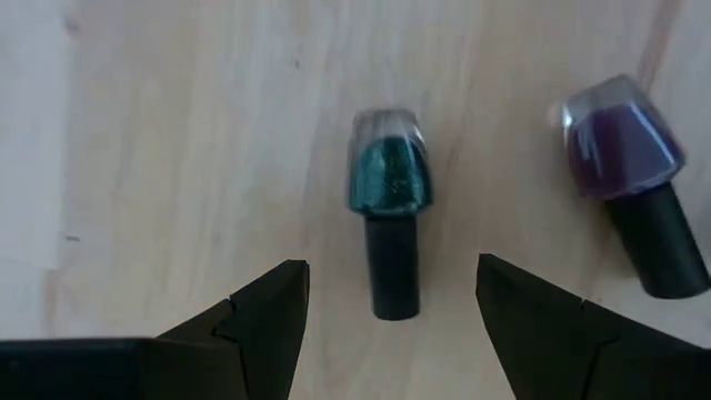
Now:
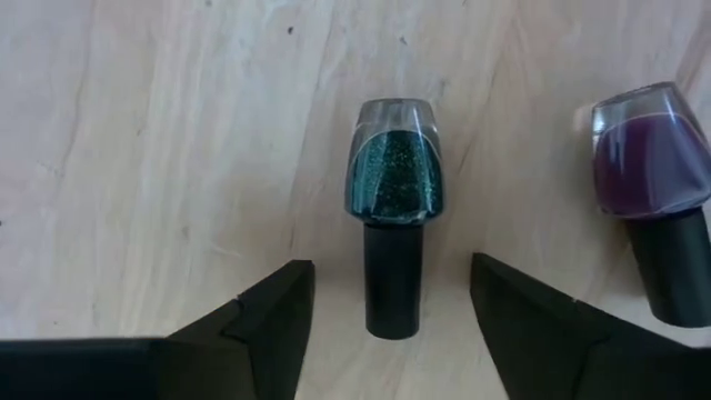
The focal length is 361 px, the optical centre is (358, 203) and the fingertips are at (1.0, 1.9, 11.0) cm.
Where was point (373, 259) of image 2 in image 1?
[374, 248]
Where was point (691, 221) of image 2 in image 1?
[663, 196]
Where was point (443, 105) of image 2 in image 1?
[428, 111]
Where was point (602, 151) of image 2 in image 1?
[574, 141]
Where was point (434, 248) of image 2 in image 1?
[432, 240]
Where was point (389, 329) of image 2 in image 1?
[393, 311]
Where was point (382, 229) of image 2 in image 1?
[380, 221]
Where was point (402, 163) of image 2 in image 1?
[392, 164]
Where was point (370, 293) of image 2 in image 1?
[374, 280]
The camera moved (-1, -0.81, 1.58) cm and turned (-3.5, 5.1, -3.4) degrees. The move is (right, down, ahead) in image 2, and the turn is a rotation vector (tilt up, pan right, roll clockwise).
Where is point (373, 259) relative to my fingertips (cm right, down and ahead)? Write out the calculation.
Match in image 1: (374, 248)
Lens distortion: small
With the camera's turn undone = (374, 248) rotated by (3.5, -5.1, 3.4) degrees = (340, 226)
Disparity in x = 340 − 373 = -33 px
Pixels from centre = 340 − 358 = -18 px
Depth = (focal length × move right − pixels from centre × move ahead) / disparity = (361 × (-1) − (-18) × 1.58) / (-33) = (-361 − (-28.44)) / (-33) = -332.56 / (-33) = 10.1 cm
Right of the camera = (x − centre x) × depth / focal length = (373 − 358) × 10.1 / 361 = 0.4 cm
Down from the camera = (y − centre y) × depth / focal length = (259 − 203) × 10.1 / 361 = 1.6 cm
Offset = (right, down, depth) − fingertips = (0.4, 1.6, 10.1) − (1.0, 1.9, 11.0) = (-0.6, -0.3, -0.9) cm
If I closed now, would that point be between the fingertips? yes
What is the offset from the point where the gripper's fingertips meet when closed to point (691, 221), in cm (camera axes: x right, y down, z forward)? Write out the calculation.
Match in image 1: (663, 196)
Lens distortion: small
With the camera's turn undone = (663, 196) rotated by (3.5, -5.1, 3.4) degrees = (613, 191)
Disparity in x = 613 − 691 = -78 px
Pixels from centre = 613 − 358 = 255 px
Depth = (focal length × move right − pixels from centre × move ahead) / disparity = (361 × (-1) − 255 × 1.58) / (-78) = (-361 − 402.9) / (-78) = -763.9 / (-78) = 9.8 cm
Right of the camera ≈ 9.2 cm
Down from the camera ≈ 0.5 cm
Offset = (right, down, depth) − fingertips = (9.2, 0.5, 9.8) − (1.0, 1.9, 11.0) = (8.2, -1.4, -1.2) cm
If I closed now, would that point be between the fingertips? no
